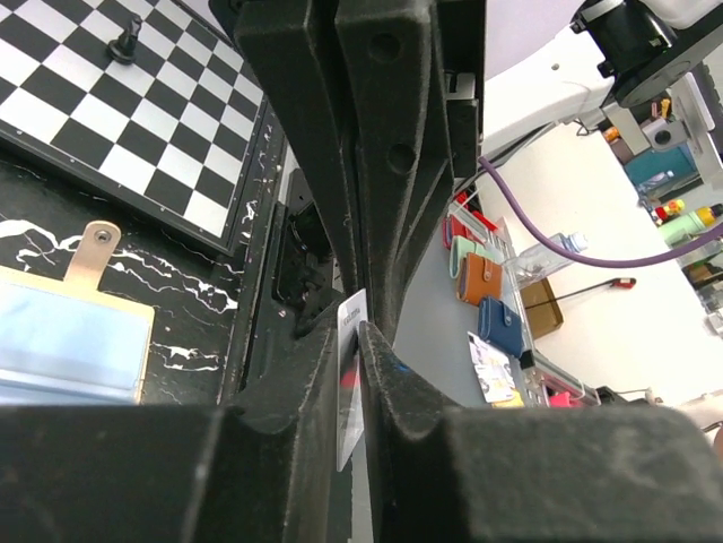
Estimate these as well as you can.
How far from the camera would you say pixel (670, 328) is?
(a) 2058 mm (b) 6056 mm (c) 10391 mm (d) 3530 mm
Answer:
a
How far from the camera would you say pixel (106, 283) is?
(a) 227 mm (b) 325 mm
Answer:
b
How far from the camera would you say pixel (632, 317) is?
(a) 7224 mm (b) 4845 mm (c) 2180 mm (d) 3250 mm
Answer:
c
How far from the camera would you say pixel (323, 332) is?
(a) 125 mm (b) 214 mm (c) 73 mm (d) 365 mm
Answer:
a
